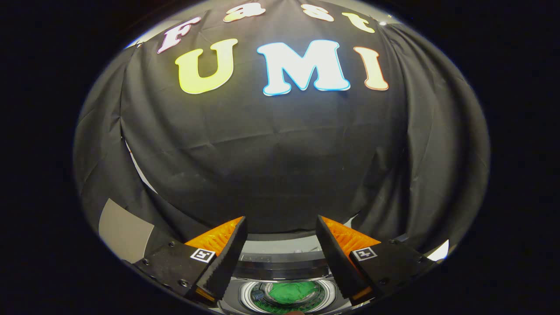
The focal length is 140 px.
The surface at 180,112 appears at a camera distance of 51.4cm.
Relative to the camera, the surface at 315,170 sits at a depth of 70.1cm.
The surface at 165,163 sits 61.0cm from the camera.
